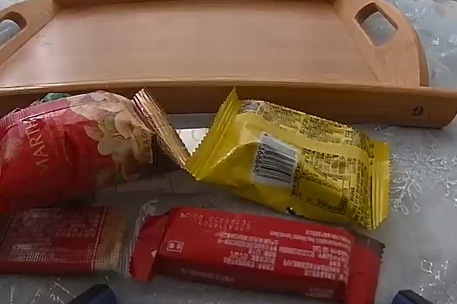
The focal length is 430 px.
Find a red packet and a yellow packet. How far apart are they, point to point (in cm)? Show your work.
Red packet: pixel (231, 249), depth ≈ 14.5 cm
Yellow packet: pixel (285, 159), depth ≈ 17.1 cm
Gap across the image ≈ 3.9 cm
Depth gap = 17.1 − 14.5 = 2.6 cm
Total distance = √(gap across the image² + depth gap²) = √(3.9² + 2.6²) = 4.7 cm
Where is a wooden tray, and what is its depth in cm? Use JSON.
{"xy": [291, 46], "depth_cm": 31.1}
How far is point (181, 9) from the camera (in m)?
0.378
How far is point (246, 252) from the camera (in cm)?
14.4
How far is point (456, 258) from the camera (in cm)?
15.5
